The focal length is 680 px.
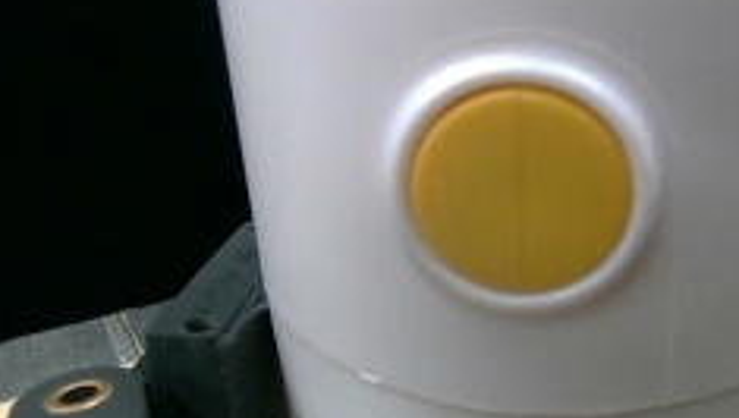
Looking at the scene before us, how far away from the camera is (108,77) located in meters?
1.193

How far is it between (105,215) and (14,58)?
303mm

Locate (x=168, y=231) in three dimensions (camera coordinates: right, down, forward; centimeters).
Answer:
(-37.6, 4.2, 135.3)

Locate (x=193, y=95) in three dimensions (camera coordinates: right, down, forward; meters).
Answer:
(-0.310, -0.203, 1.271)

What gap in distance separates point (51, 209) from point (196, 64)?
0.347m

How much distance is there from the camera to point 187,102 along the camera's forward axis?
1.270 meters

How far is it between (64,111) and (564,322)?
4.094ft

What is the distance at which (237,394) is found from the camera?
0.246 ft

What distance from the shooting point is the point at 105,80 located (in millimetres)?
1193

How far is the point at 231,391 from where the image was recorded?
74mm

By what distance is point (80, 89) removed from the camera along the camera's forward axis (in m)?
1.180

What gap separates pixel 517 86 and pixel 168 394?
0.051 meters

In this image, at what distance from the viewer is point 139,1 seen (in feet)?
3.847

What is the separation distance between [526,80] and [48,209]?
4.297 ft

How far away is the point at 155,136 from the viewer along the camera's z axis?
4.158 ft

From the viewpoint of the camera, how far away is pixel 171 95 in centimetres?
125.4

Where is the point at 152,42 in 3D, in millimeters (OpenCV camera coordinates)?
(-360, -281, 1203)
